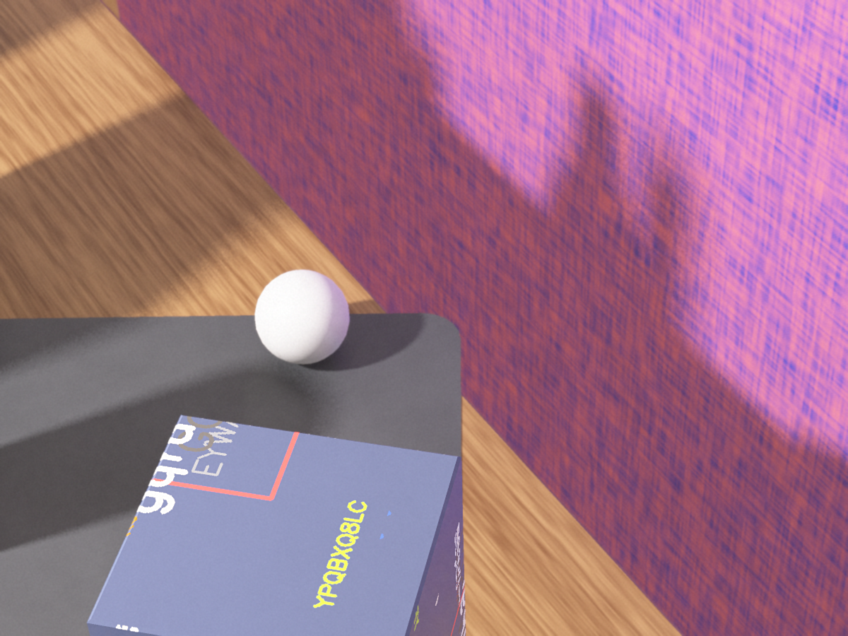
From the image, the width of the ball is estimated at 1.5 inches.
